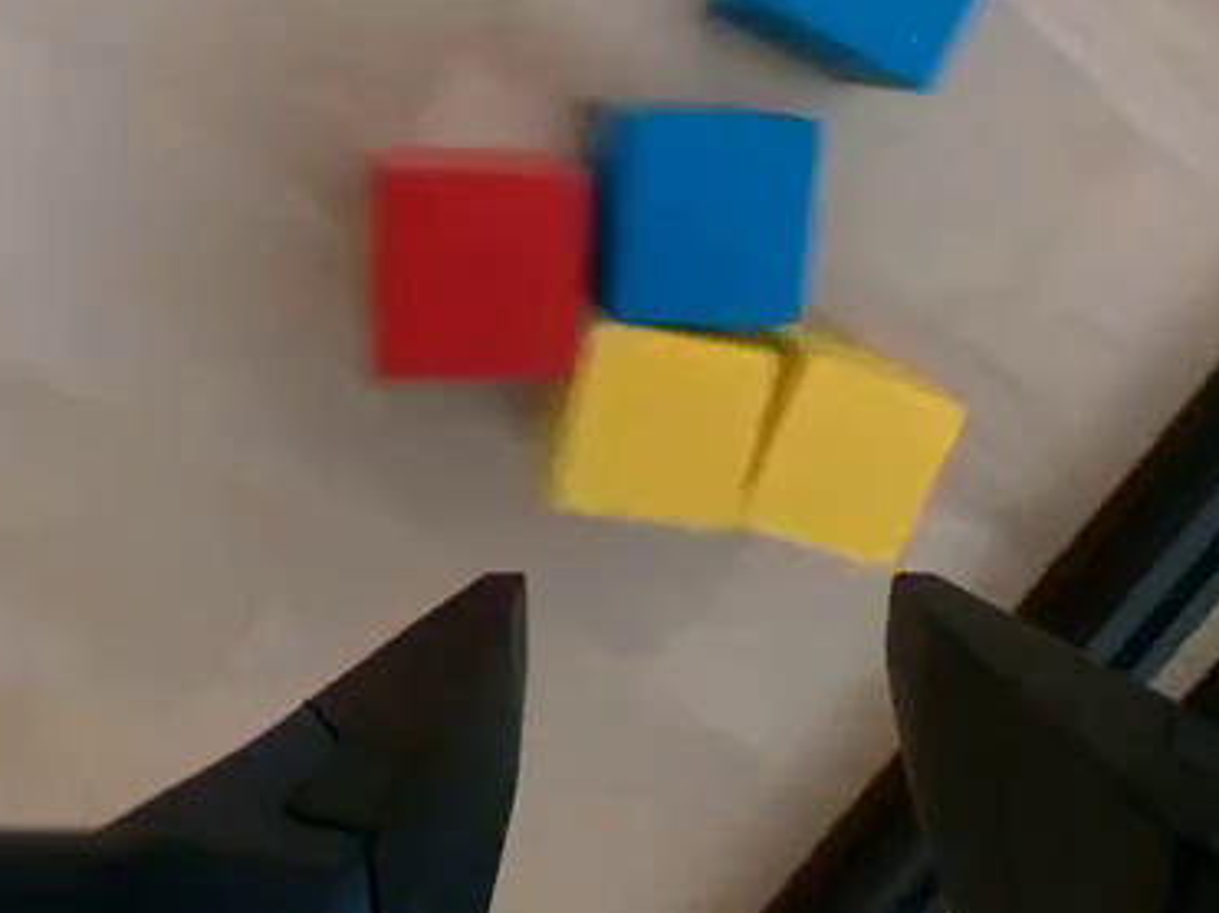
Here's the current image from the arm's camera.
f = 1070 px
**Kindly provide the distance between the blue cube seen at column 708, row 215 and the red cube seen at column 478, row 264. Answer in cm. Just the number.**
3.3

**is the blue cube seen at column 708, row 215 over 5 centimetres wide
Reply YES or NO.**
NO.

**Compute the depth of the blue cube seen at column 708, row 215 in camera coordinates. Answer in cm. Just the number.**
15.0

